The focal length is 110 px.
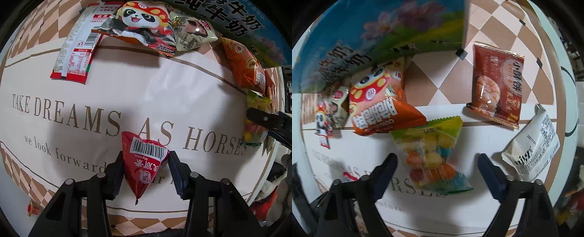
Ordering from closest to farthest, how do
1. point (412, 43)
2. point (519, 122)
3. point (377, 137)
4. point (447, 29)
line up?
point (447, 29)
point (412, 43)
point (519, 122)
point (377, 137)

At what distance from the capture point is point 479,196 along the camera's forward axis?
0.140 m

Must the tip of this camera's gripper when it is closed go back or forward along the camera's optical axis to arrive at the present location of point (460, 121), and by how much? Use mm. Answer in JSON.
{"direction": "back", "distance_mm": 23}

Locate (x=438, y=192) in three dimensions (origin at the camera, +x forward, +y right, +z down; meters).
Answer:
(0.120, 0.000, 0.085)

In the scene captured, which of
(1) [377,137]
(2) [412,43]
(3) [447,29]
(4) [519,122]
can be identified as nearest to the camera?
(3) [447,29]

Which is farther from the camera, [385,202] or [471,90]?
[385,202]

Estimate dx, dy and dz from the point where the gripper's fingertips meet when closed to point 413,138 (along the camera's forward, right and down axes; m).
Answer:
(-0.010, -0.027, -0.019)

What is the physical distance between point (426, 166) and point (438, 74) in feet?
0.359

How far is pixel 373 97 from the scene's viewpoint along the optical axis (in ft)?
0.309

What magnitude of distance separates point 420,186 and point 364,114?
0.105 metres

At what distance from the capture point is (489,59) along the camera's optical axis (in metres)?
0.109

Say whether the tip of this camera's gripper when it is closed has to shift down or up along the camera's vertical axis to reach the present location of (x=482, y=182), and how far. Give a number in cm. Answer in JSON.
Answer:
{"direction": "down", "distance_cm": 4.9}

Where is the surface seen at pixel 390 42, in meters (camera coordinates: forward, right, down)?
(0.089, -0.050, -0.085)

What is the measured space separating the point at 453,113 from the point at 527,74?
127 millimetres

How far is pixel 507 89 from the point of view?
10.8 centimetres

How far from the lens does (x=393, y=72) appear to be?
0.111 meters

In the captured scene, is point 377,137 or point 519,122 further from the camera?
point 377,137

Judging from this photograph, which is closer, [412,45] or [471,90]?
[412,45]

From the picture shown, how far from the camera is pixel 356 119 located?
0.313ft

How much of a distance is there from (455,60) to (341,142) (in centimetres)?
25.6

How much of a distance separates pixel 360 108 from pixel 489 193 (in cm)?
20.7

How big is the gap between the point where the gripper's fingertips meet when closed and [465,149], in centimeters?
3.5

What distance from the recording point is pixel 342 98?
0.128 meters

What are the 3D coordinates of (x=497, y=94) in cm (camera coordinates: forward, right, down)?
(10.9, 6.6, -3.2)

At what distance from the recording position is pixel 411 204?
158 millimetres

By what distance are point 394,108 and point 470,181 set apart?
0.445 ft

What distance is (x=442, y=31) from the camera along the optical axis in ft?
0.261
